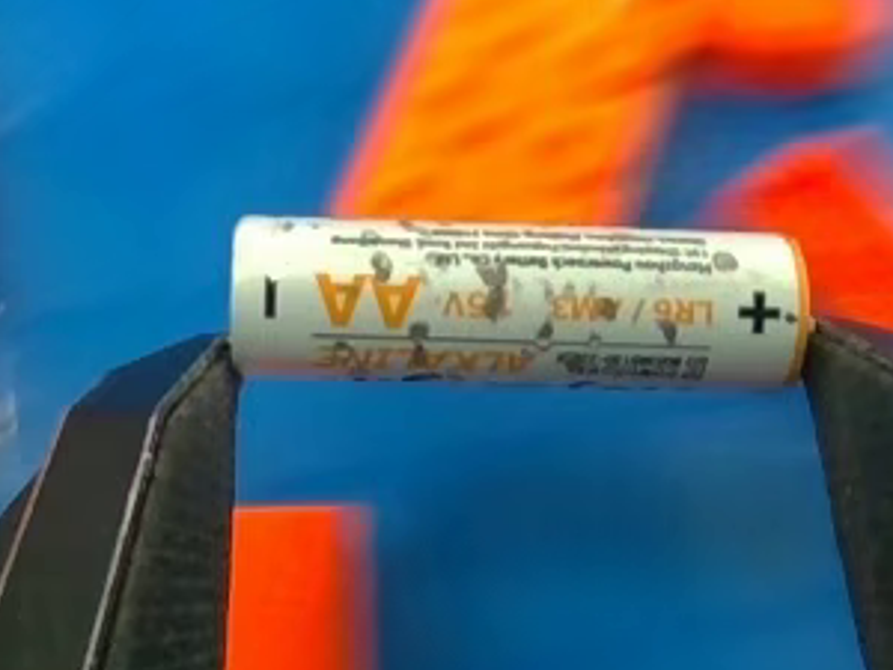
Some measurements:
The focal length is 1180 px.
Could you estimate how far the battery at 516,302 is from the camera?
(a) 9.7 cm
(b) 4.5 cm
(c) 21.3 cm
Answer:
(a)
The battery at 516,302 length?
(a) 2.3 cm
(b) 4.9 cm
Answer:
(b)
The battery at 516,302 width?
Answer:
1.3 cm
